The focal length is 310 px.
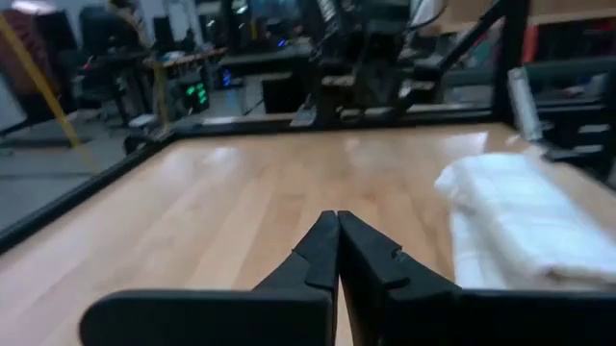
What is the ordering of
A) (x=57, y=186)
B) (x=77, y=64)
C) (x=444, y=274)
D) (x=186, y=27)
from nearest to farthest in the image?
1. (x=444, y=274)
2. (x=57, y=186)
3. (x=77, y=64)
4. (x=186, y=27)

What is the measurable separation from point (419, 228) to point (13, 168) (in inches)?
185.89

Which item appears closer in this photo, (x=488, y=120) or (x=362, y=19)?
(x=362, y=19)

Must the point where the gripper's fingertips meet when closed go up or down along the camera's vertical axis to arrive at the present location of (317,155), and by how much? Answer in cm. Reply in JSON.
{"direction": "up", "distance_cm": 5.9}

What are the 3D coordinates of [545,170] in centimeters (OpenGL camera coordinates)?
(34.5, 0.8, -45.4)

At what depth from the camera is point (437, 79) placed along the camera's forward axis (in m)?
0.479

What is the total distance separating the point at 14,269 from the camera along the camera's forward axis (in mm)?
355

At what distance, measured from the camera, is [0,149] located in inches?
166.38

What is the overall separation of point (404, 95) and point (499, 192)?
0.281 meters

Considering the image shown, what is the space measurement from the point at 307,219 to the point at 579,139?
68.5cm

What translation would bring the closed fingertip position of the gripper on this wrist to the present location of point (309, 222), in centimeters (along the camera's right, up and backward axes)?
(-1.2, -3.8, -27.7)

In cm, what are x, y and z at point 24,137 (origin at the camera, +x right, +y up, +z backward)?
(-412.7, 55.4, -444.8)

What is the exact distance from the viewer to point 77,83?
4283 millimetres

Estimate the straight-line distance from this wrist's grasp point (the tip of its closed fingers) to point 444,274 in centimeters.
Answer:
22.1

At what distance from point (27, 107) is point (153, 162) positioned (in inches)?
205.09

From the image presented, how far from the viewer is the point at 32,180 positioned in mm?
3130

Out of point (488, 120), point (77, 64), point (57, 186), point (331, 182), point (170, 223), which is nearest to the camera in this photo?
point (170, 223)

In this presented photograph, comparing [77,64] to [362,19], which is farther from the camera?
[77,64]

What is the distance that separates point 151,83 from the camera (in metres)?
4.451

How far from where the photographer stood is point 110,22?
399.2 cm

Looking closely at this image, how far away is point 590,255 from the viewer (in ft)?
0.617

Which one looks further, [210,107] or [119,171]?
[210,107]

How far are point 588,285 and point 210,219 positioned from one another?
0.380 m

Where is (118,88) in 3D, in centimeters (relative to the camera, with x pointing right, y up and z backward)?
(-272.3, 124.2, -438.7)

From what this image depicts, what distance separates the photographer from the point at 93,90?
4.342 meters

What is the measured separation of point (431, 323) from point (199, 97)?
208.86 inches

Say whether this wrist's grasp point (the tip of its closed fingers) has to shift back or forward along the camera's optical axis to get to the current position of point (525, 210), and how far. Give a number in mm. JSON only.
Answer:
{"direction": "forward", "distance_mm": 126}
